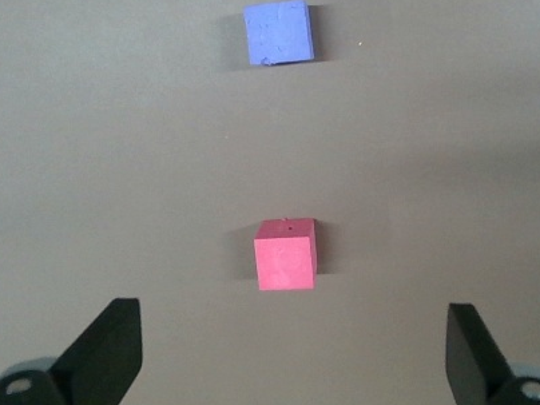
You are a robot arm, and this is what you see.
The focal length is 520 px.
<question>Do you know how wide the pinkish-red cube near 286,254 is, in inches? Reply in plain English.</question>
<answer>A grasp on the pinkish-red cube near 286,254 requires a jaw opening of about 2.6in.</answer>
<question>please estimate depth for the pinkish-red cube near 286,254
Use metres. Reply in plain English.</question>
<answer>Measured from the camera, the pinkish-red cube near 286,254 is 0.552m away.</answer>
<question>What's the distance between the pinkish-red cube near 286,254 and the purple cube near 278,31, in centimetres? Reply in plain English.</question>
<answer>distance from the pinkish-red cube near 286,254 to the purple cube near 278,31 is roughly 23.3cm</answer>
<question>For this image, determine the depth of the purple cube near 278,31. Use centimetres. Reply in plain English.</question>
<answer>In this image, the depth of the purple cube near 278,31 is roughly 51.4cm.</answer>
